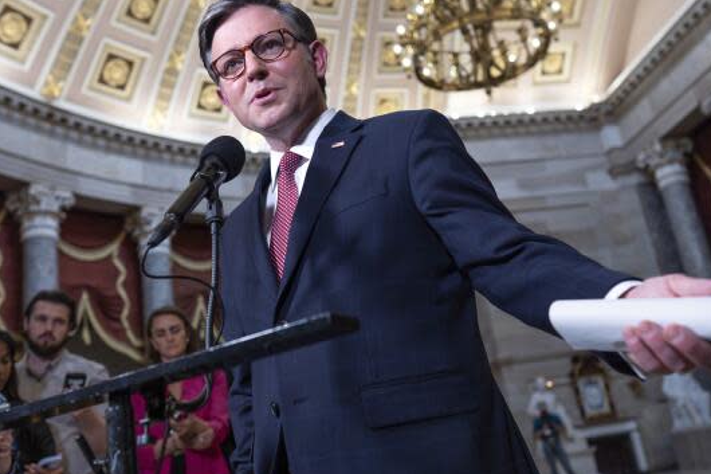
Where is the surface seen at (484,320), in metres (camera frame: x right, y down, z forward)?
(2.68, 1.72, 17.03)

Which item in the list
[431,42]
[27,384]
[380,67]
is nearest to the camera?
[27,384]

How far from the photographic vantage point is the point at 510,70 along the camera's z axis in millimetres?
11409

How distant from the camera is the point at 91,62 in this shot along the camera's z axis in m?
15.2

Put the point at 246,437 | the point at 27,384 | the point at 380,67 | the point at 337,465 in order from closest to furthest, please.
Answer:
the point at 337,465 < the point at 246,437 < the point at 27,384 < the point at 380,67

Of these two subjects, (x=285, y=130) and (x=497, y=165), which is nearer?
(x=285, y=130)

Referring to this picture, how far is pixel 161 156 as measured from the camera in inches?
625

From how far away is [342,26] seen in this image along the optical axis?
18.0 m

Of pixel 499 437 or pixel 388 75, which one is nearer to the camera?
pixel 499 437

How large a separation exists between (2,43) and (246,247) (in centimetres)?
1372

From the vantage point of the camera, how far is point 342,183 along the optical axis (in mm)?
1652

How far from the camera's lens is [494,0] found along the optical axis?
35.8 ft

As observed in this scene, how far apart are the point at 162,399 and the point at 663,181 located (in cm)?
1643

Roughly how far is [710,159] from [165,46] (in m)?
10.9

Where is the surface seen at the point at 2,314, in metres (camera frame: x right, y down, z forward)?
(-5.69, 1.25, 13.11)

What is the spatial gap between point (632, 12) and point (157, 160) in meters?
10.6

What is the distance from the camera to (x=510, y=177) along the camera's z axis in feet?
58.8

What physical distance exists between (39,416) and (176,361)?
0.37 metres

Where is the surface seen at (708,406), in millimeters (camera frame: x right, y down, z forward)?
(6372, 3046, 14872)

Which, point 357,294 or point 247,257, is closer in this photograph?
point 357,294

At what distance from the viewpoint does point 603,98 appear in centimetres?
1794

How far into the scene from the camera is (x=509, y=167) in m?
18.0

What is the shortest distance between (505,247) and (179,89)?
15916mm
